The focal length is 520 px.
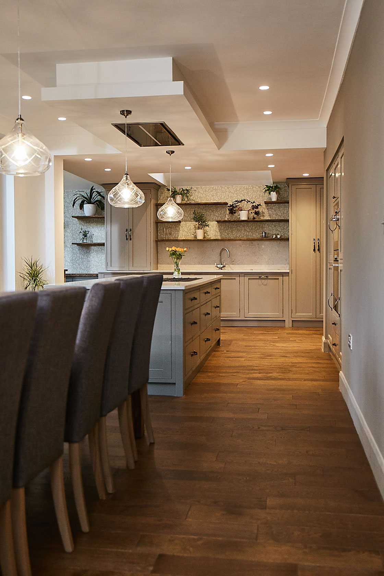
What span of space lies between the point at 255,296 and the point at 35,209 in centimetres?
371

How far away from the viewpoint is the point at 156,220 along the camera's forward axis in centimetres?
909

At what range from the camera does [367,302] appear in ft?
9.52

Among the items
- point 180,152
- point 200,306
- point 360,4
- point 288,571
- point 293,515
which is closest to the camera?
point 288,571

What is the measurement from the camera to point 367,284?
114 inches

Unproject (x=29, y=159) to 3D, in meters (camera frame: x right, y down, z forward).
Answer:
(-1.02, -0.81, 3.24)

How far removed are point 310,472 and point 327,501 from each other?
319mm

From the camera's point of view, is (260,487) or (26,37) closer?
(260,487)

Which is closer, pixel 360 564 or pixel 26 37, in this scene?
pixel 360 564

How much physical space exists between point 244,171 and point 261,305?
2.18m

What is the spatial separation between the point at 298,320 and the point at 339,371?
355 centimetres

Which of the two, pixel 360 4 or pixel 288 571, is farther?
pixel 360 4

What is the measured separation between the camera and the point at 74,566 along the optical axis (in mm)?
1729

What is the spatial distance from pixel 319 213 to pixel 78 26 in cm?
542

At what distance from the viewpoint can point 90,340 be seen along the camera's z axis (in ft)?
6.51

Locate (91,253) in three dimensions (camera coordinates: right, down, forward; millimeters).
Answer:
(-1930, -661, 9938)

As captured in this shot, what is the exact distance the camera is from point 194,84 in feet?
15.6

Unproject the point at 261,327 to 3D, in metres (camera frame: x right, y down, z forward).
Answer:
(1.13, 0.64, 8.45)

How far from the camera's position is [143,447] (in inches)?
113

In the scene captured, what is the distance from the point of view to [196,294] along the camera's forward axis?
15.5 feet

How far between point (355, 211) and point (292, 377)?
5.95 ft

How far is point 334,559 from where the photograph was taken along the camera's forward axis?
177 centimetres

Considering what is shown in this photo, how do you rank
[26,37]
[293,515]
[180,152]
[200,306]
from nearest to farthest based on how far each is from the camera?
[293,515] → [26,37] → [200,306] → [180,152]
